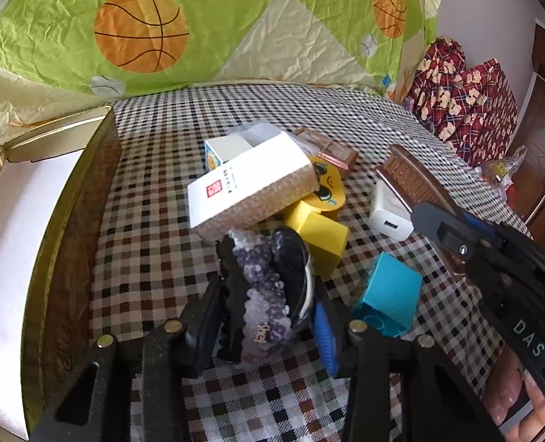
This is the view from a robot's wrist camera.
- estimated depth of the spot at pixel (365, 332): 72 millimetres
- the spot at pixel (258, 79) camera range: 396 millimetres
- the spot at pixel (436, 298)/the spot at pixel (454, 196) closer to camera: The spot at pixel (436, 298)
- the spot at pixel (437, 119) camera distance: 580 millimetres
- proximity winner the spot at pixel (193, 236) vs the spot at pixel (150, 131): The spot at pixel (193, 236)
